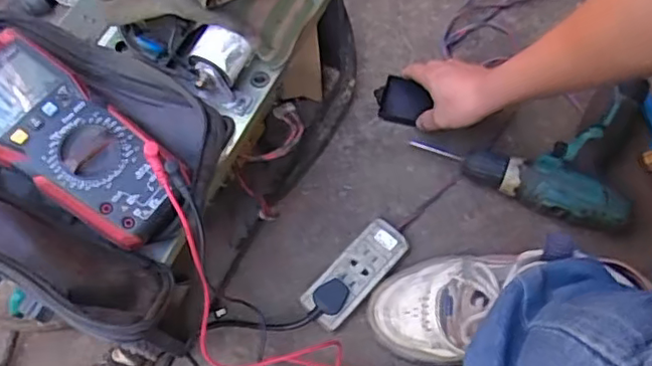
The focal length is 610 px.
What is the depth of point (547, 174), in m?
0.701
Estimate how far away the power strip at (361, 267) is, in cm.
67.8
